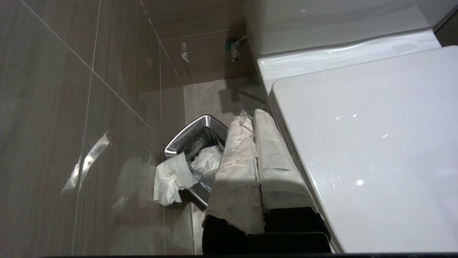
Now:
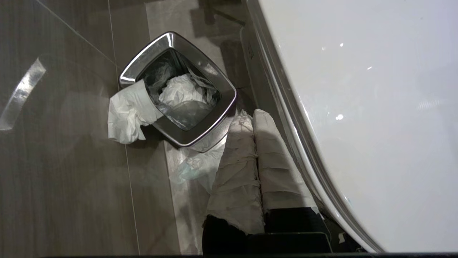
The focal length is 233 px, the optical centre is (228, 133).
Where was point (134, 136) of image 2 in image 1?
[172, 199]
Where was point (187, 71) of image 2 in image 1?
[217, 143]
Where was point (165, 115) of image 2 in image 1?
[199, 182]
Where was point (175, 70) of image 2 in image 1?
[207, 142]
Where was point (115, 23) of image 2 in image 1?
[163, 106]
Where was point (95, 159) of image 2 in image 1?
[143, 219]
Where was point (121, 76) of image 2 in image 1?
[166, 149]
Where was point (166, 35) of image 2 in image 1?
[204, 117]
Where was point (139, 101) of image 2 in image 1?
[179, 170]
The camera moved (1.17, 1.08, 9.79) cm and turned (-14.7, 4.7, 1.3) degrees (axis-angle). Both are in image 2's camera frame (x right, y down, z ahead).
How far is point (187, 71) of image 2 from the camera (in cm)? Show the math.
Match in image 1: (217, 143)
Lens distortion: small
With the camera's turn undone = (217, 143) rotated by (14.7, -4.7, -1.3) degrees = (197, 83)
Parallax in y = 83 - 71 = 12 px
Pixels from centre = 83 - 133 = -50 px
Depth = (focal length * move down - pixels from centre * move ahead) / parallax = (233 * 1.08 - (-50) * 9.79) / 12 = (251.64 - (-489.5)) / 12 = 741.14 / 12 = 61.8 cm
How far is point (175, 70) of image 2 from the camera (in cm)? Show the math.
Match in image 1: (207, 142)
Lens distortion: small
With the camera's turn undone = (207, 142) rotated by (14.7, -4.7, -1.3) degrees = (186, 82)
Parallax in y = 82 - 70 = 12 px
Pixels from centre = 82 - 133 = -51 px
Depth = (focal length * move down - pixels from centre * move ahead) / parallax = (233 * 1.08 - (-51) * 9.79) / 12 = (251.64 - (-499.29)) / 12 = 750.93 / 12 = 62.6 cm
